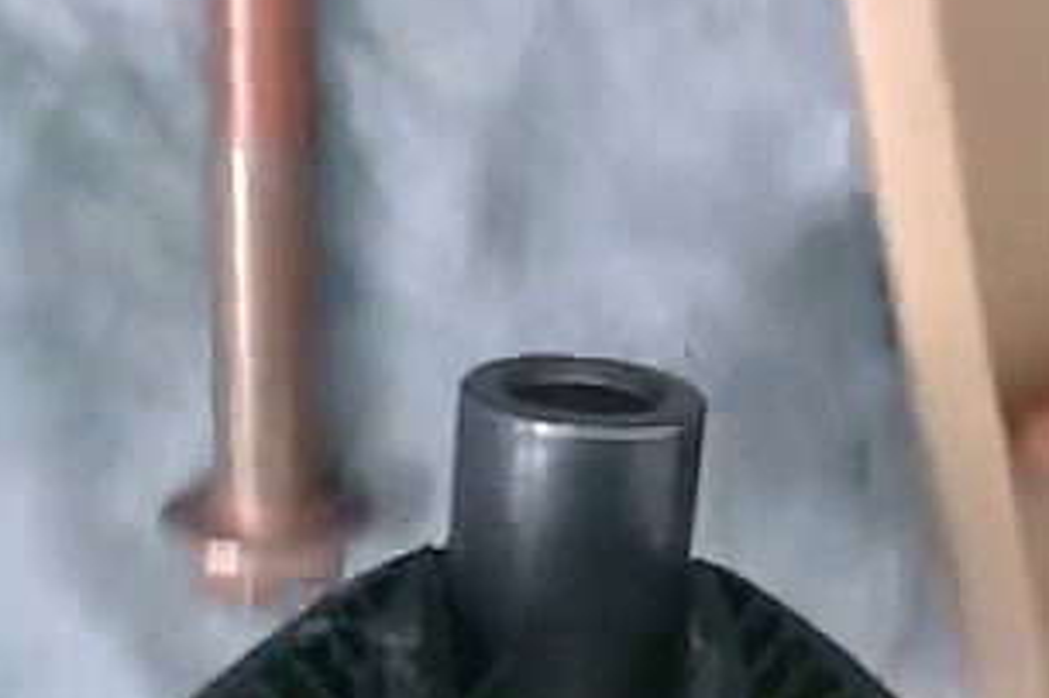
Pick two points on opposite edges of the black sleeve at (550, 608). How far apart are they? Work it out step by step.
Real size ≈ 1.8 cm
Edge pixels: (455, 608), (689, 608)
Apparent size = 689 - 455 = 234 px
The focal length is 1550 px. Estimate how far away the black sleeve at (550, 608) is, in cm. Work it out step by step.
Depth = focal length * real size / apparent size = 1550 * 1.8 / 234 = 11.9 cm
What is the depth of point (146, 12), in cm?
14.3
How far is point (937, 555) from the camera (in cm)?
16.3
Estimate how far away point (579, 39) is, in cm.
14.4
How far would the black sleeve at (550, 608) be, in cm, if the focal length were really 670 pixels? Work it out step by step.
Depth = focal length * real size / apparent size = 670 * 1.8 / 234 = 5.2 cm
